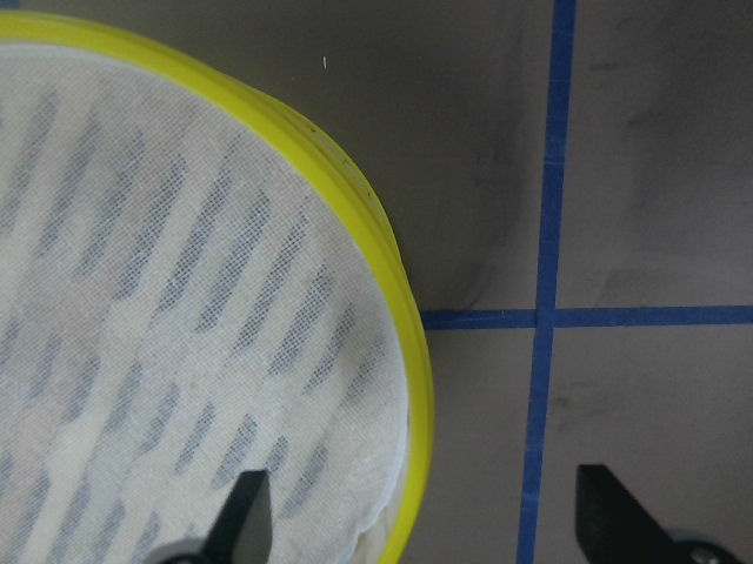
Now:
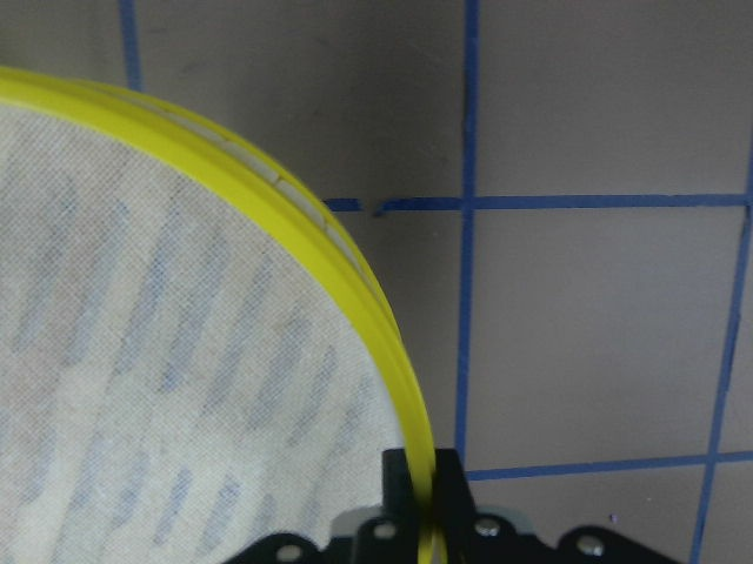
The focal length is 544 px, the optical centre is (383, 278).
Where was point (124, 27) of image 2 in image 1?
[556, 60]
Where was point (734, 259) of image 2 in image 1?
out of view
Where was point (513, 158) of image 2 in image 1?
out of view
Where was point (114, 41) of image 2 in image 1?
[539, 81]
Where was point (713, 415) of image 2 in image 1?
out of view
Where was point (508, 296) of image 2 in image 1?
out of view
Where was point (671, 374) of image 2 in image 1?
out of view
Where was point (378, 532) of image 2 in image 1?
on the gripper
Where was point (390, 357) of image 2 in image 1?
moved
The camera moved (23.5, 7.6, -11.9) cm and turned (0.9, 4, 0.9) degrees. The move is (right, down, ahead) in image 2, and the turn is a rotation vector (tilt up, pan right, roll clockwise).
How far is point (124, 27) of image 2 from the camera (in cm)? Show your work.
In image 1: (556, 60)
Lens distortion: small
Corrected for the turn = (556, 60) rotated by (-0.9, -4, -0.9) degrees = (511, 72)
Parallax in x = 511 − 124 = 387 px
Pixels from centre = 511 − 383 = 128 px
Depth = (focal length × move right − pixels from centre × move ahead) ÷ parallax = (544 × 23.5 − 128 × (-11.9)) ÷ 387 = (12784 − (-1523.2)) ÷ 387 = 14307.2 ÷ 387 = 37.0 cm
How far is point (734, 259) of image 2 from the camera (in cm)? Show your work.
In image 1: out of view, so can't triangulate
Estimated depth ≈ 45.8 cm
